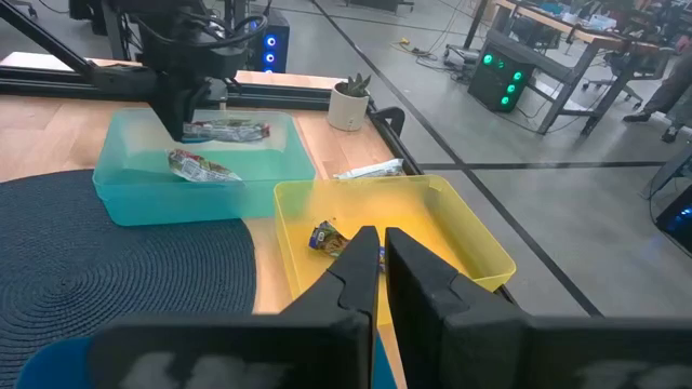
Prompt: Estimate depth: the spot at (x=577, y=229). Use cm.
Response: 212.8 centimetres

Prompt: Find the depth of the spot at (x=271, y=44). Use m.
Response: 2.635 metres

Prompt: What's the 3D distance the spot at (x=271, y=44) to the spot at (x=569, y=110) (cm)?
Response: 265.1 centimetres

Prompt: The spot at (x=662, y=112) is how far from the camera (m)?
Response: 3.878 metres

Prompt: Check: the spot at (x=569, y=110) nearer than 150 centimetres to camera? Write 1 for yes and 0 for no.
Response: 0

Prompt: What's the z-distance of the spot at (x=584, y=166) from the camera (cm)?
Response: 284.4 centimetres

